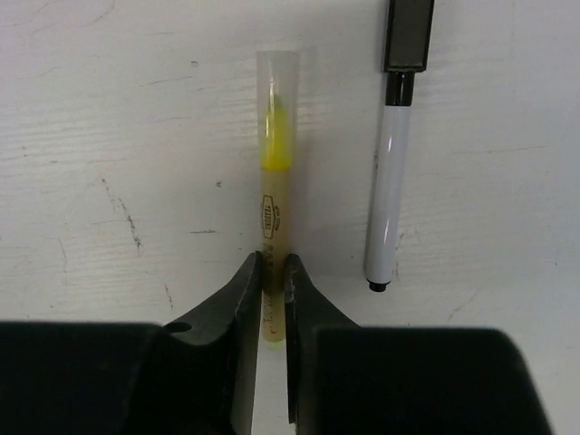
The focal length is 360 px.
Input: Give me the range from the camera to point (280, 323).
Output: 153 millimeters from the camera.
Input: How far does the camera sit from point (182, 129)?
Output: Maybe 136 millimeters.
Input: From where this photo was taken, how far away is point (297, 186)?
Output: Its depth is about 138 millimeters.
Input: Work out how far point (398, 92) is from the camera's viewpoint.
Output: About 116 millimeters.
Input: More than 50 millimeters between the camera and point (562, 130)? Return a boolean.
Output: True
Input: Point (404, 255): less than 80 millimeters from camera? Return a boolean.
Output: False
